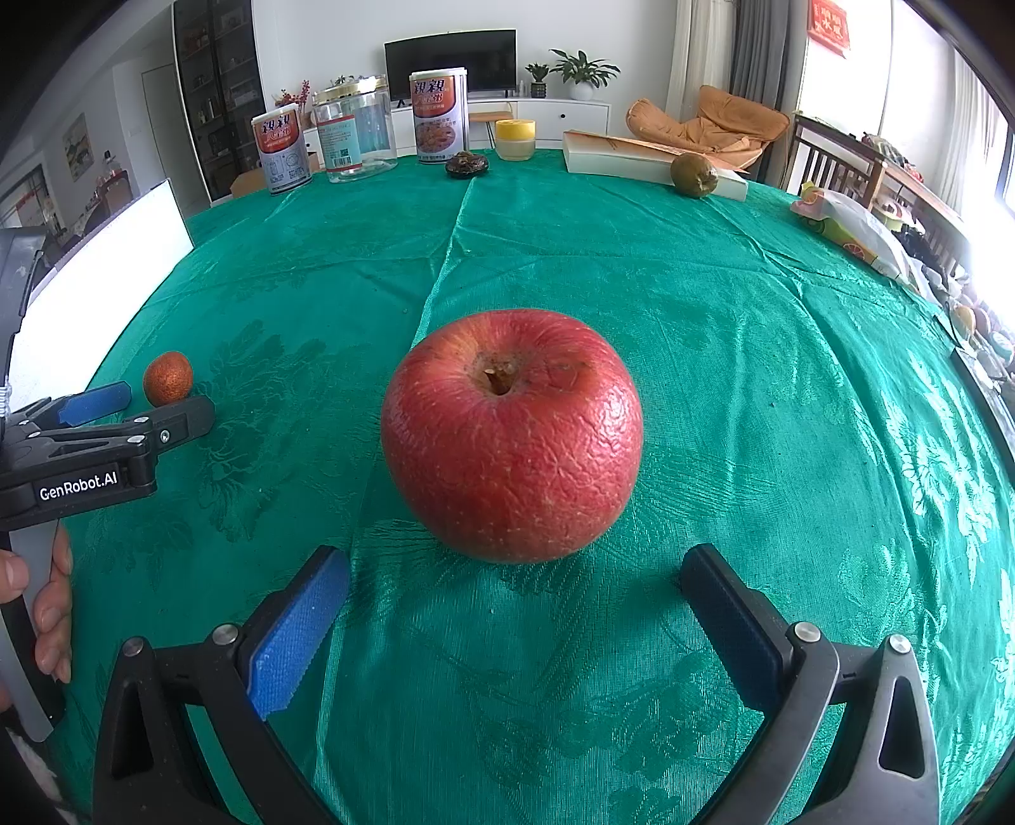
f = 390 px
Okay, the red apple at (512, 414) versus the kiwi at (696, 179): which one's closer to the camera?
the red apple
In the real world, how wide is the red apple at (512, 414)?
roughly 60 mm
